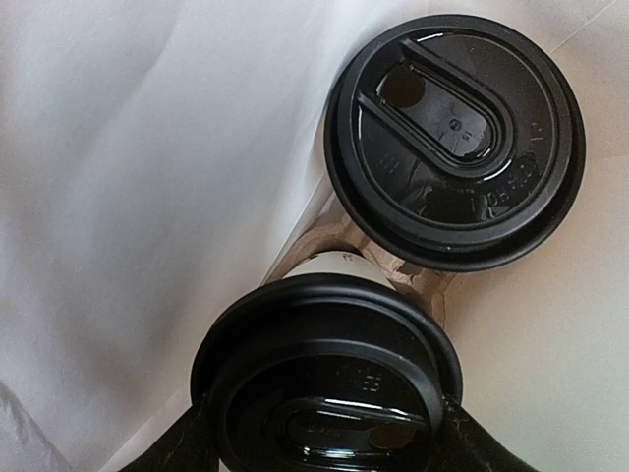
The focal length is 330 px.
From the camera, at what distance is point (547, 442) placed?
204 millimetres

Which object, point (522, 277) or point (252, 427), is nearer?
point (252, 427)

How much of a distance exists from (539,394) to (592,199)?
0.154 meters

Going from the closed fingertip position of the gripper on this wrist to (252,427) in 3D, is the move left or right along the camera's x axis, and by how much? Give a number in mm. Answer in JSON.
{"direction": "left", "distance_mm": 19}

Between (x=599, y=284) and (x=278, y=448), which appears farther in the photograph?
(x=599, y=284)

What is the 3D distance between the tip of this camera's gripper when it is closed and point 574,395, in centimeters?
24.0

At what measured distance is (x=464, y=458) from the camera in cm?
6.3

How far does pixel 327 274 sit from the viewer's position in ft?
0.282

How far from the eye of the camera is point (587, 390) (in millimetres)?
191

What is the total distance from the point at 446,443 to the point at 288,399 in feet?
0.147

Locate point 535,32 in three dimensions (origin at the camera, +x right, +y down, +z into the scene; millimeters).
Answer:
(156, -152, 173)

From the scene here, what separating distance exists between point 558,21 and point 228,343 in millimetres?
297

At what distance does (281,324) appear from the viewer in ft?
0.260

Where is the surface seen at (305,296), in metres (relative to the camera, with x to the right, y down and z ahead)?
(-0.004, 0.013, 0.083)

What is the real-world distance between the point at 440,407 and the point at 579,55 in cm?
26.3

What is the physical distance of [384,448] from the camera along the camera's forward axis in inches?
3.14

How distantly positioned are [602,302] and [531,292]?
69 millimetres

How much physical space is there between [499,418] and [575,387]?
6.9cm

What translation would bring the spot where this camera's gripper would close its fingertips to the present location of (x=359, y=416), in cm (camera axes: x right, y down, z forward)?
(0.9, -1.0, -1.9)

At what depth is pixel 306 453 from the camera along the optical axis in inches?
3.21

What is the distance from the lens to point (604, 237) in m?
0.182

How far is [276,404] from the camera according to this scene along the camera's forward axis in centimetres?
7.6

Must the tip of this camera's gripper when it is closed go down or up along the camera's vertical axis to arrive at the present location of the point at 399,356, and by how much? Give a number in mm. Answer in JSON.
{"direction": "up", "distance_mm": 27}

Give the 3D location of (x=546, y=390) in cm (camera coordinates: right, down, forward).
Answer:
(17.8, 11.6, 20.2)

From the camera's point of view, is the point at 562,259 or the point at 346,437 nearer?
the point at 346,437
